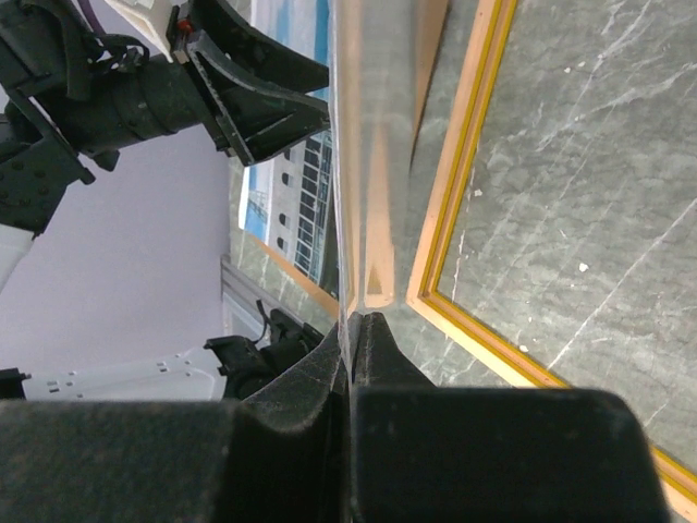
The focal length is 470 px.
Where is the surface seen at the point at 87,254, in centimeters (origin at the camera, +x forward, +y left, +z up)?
(74.4, 39.5, 1.1)

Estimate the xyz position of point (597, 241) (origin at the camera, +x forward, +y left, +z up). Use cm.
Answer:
(33.6, -18.4, 1.5)

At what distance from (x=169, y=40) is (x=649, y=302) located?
374 mm

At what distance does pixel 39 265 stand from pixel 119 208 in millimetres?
133

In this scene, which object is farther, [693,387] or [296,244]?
[296,244]

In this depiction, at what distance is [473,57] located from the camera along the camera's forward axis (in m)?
0.38

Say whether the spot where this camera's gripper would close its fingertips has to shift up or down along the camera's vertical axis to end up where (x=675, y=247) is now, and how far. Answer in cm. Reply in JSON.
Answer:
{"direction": "up", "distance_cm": 2.7}

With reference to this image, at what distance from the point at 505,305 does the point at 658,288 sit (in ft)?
0.42

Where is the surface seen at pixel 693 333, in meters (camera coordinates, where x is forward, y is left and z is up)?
(0.295, -0.228, -0.048)

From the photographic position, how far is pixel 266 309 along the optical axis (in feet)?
2.55

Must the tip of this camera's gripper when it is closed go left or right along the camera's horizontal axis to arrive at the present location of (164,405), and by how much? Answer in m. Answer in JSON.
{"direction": "left", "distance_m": 0.018}

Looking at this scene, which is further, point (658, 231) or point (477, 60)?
point (477, 60)

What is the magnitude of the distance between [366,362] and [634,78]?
12.09 inches

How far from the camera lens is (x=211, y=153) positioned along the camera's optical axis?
80.1cm

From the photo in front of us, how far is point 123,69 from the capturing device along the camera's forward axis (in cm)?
35.1

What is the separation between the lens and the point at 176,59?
32.7cm

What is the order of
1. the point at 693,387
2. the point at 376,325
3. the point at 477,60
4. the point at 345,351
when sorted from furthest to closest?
1. the point at 477,60
2. the point at 693,387
3. the point at 376,325
4. the point at 345,351

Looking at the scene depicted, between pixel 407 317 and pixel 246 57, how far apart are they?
0.30 meters

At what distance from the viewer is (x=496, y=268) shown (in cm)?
41.2

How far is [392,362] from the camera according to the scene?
3.78 inches

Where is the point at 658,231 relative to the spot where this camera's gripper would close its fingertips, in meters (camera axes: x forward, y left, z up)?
(0.152, -0.203, 0.038)

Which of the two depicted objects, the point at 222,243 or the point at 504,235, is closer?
the point at 504,235

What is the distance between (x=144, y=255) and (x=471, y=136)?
0.60 metres

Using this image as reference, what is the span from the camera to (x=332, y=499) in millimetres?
63

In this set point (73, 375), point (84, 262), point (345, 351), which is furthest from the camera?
point (84, 262)

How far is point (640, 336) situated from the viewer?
32.1 centimetres

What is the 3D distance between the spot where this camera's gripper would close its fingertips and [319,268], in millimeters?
486
